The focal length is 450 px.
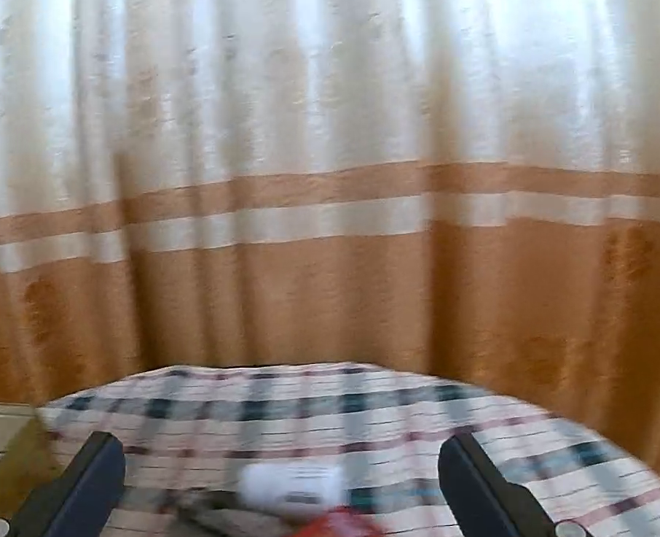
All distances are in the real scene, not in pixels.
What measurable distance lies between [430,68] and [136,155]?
0.330 meters

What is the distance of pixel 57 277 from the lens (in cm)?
49.3

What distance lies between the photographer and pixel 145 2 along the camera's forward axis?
396 millimetres

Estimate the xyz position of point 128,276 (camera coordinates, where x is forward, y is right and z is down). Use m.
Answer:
(0.459, -0.221, 0.005)

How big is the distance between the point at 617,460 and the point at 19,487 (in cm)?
38.5

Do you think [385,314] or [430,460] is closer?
[430,460]

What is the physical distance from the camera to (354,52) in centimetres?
39.2

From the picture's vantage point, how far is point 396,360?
0.437m

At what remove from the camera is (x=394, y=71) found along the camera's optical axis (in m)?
0.379

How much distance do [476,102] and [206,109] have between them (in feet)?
0.891

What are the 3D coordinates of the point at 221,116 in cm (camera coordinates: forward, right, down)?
(41.9, -10.4, -15.3)

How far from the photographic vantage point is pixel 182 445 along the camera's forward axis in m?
0.303

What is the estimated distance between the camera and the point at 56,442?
288mm

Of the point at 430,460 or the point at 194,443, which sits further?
the point at 194,443

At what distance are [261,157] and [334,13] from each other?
0.542 ft

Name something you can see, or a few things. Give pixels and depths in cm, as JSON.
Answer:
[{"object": "curtain", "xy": [275, 104], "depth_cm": 41.3}, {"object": "dark clip", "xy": [218, 520], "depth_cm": 18.9}, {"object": "white bottle", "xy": [291, 484], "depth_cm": 22.2}]

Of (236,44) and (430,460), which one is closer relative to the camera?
(430,460)

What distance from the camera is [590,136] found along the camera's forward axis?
1.519ft
